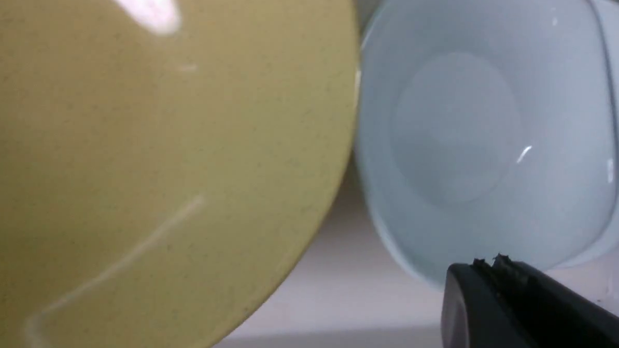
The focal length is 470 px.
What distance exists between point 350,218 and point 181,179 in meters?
0.11

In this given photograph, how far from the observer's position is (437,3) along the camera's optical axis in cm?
20.6

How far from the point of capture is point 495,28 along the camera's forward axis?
207 mm

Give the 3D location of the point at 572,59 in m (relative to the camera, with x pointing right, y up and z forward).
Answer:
(0.109, 0.047, 0.195)

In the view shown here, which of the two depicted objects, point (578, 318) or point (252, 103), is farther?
point (252, 103)

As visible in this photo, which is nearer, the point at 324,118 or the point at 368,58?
the point at 324,118

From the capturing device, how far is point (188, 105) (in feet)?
0.67

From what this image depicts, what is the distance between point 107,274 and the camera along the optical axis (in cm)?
18.1

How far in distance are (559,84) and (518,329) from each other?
0.15 m

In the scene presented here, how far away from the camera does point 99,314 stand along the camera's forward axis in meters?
0.17

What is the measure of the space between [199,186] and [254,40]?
0.06 metres

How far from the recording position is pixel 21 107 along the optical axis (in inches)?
8.10

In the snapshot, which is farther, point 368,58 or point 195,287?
point 368,58

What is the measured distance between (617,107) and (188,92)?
183 mm

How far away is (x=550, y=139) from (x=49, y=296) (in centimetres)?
22.2

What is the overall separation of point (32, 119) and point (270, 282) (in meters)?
0.14

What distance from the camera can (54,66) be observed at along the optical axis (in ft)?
0.68

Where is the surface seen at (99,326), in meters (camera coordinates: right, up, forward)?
(-0.072, -0.052, 0.161)

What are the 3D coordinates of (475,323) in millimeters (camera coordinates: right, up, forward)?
(32, -28, 89)

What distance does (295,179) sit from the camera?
162 mm

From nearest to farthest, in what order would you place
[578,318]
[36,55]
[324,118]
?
[578,318]
[324,118]
[36,55]

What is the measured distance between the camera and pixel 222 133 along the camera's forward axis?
193mm

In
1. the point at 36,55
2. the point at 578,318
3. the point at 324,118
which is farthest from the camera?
the point at 36,55
